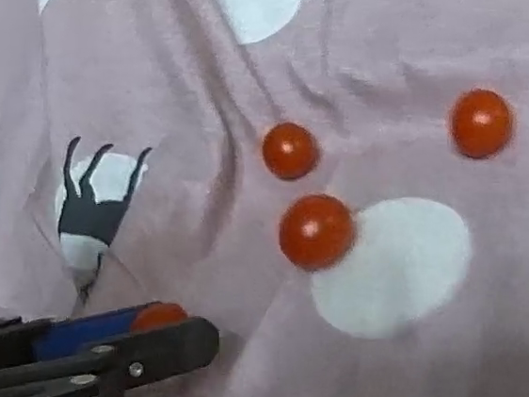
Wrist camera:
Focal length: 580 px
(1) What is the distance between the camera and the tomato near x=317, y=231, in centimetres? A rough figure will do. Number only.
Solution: 23
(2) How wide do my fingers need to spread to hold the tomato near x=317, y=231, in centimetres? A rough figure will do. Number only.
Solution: 3
